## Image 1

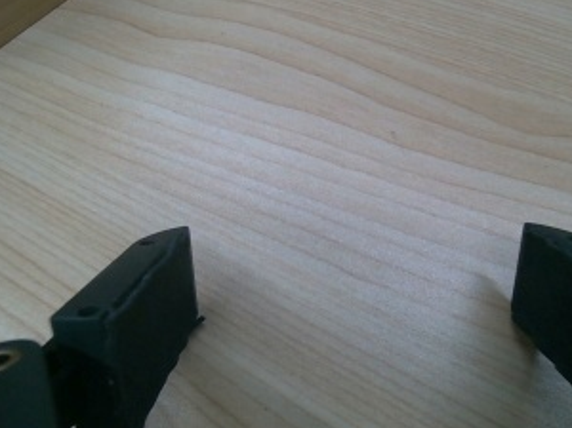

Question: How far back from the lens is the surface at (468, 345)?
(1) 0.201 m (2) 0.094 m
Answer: 2

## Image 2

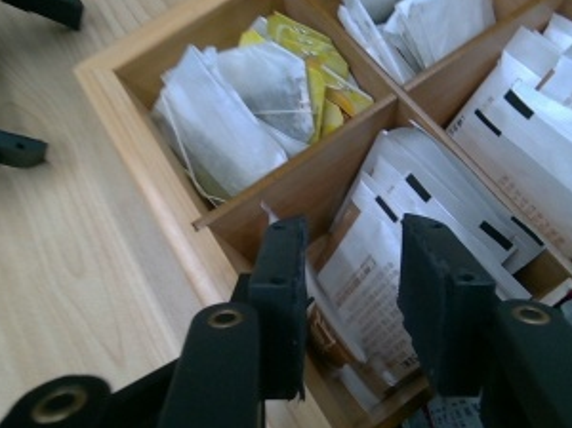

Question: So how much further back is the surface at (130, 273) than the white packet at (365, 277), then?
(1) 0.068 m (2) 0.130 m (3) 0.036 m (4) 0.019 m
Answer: 1

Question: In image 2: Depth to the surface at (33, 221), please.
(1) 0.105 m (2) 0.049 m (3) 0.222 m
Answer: 3

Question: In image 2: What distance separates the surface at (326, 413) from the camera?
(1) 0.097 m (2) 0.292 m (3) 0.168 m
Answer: 1

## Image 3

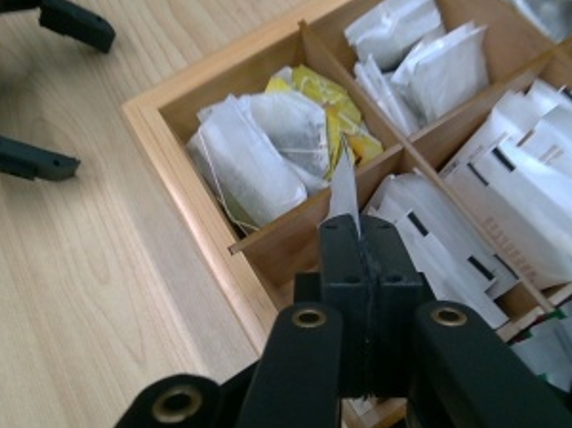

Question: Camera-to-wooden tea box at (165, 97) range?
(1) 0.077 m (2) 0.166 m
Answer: 2

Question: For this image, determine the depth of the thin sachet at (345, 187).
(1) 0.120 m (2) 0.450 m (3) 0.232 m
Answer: 1

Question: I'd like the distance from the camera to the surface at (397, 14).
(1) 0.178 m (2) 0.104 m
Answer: 1

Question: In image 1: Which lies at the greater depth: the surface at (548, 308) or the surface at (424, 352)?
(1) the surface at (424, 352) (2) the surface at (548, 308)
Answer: 1

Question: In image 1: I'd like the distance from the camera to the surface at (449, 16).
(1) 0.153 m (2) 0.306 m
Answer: 1

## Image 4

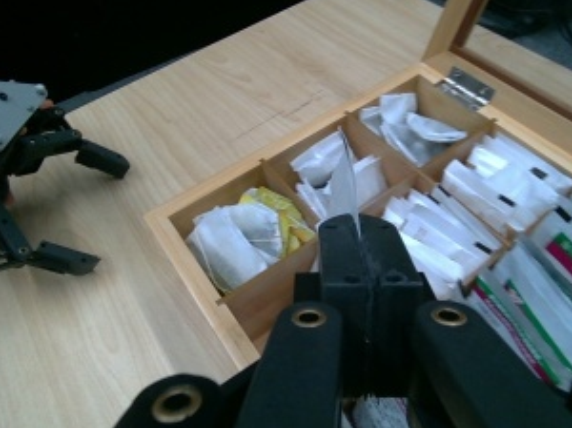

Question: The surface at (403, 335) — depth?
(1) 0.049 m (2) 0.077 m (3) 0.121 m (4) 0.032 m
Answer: 2

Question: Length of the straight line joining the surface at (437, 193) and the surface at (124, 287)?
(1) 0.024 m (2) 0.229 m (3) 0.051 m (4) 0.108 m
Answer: 2

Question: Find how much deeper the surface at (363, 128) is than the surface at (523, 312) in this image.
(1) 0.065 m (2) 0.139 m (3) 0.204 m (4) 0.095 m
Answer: 4

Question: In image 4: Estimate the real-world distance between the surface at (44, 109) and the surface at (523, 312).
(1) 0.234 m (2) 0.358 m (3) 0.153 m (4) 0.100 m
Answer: 2

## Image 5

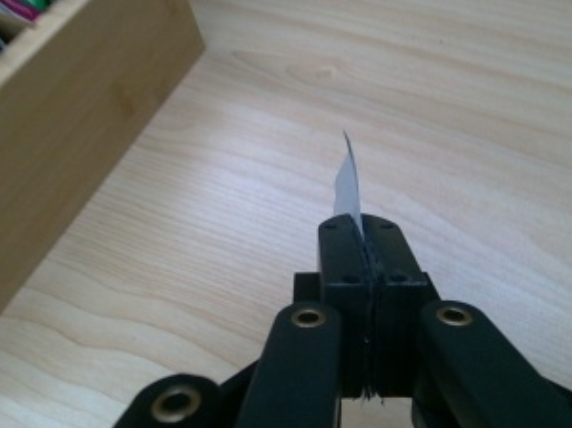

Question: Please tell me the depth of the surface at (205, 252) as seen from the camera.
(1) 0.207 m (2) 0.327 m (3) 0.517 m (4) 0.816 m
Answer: 1

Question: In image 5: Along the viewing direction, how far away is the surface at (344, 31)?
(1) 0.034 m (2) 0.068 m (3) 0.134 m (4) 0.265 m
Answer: 4

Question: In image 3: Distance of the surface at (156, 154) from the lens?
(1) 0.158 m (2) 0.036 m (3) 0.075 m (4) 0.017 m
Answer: 1

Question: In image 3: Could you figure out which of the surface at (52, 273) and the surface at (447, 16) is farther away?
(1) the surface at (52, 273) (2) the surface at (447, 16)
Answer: 1

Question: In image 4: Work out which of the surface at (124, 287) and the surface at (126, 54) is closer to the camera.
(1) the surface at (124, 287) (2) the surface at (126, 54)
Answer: 1

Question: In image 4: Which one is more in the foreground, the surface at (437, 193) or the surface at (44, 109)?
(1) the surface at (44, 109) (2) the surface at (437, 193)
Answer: 2

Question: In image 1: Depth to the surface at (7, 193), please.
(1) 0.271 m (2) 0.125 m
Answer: 2

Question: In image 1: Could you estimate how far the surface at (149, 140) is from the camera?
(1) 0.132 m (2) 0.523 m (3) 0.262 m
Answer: 1

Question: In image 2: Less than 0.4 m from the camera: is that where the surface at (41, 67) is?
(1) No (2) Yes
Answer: 2

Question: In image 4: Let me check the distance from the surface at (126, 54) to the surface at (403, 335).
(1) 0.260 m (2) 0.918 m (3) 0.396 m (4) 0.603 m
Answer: 4

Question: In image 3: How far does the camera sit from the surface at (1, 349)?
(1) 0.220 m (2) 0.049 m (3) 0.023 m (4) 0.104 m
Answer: 1

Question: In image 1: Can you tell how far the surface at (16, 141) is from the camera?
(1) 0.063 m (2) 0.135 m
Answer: 2

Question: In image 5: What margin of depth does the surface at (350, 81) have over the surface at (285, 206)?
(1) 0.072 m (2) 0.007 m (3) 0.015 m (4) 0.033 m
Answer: 4

